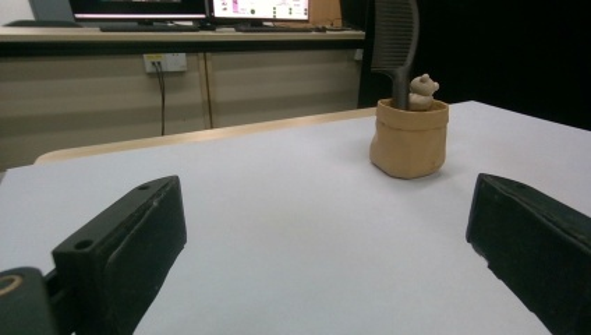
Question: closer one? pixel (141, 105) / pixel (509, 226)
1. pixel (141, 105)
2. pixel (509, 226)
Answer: 2

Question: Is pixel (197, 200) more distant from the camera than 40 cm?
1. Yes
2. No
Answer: 2

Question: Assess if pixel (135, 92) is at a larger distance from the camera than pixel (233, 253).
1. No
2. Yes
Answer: 2

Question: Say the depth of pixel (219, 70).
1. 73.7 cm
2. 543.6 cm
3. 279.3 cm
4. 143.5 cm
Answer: 4

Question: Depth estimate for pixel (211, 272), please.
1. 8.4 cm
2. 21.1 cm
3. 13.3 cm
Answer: 2

